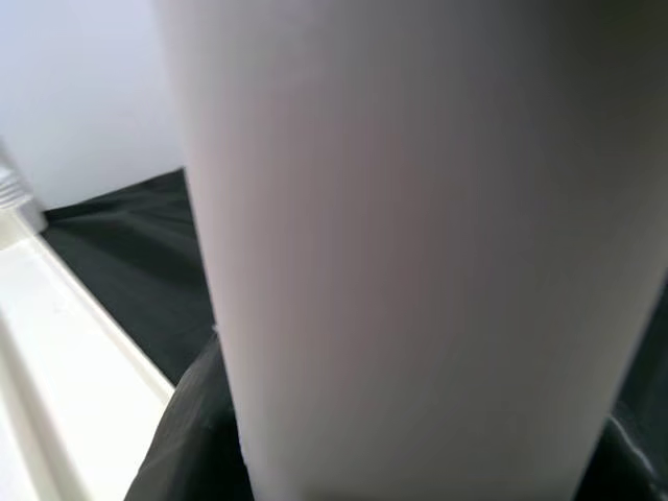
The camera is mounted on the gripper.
what is distance of point (336,150) to the camera
Write numbers in words.
Answer:
Four centimetres.
Tell me how far it is between point (445,194) and point (394,449). Write numbers in words.
Answer:
Four centimetres.
Depth to point (394,449), please. Write numbers in words.
Answer:
Six centimetres.
what is distance of point (589,349) to the camera
Write numbers in words.
Answer:
Five centimetres.
